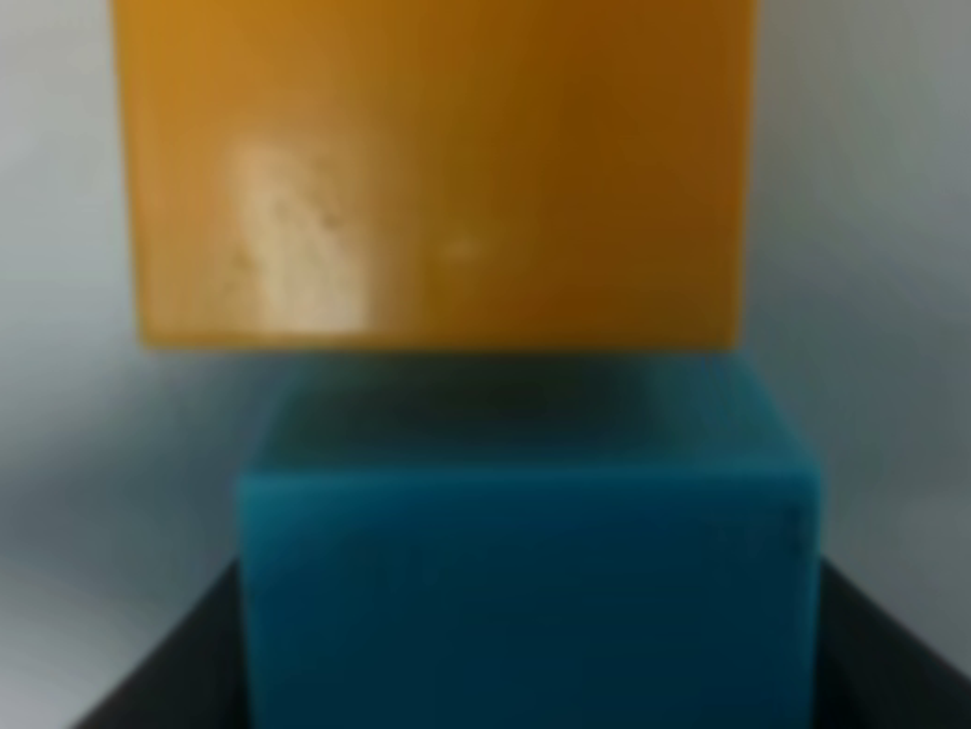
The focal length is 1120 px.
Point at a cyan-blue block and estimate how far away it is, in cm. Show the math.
Location: (531, 564)
Opposite edges: (239, 541), (817, 541)
Size in pixels = 817 - 239 = 578 px
Real size ~ 4.2 cm
Distance = focal length * real size / size in pixels = 1120 * 4.2 / 578 = 8.1 cm
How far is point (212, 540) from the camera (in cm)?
12.0
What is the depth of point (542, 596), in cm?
8.2
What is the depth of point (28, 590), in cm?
10.1
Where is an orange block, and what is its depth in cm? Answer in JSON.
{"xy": [436, 86], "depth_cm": 7.3}
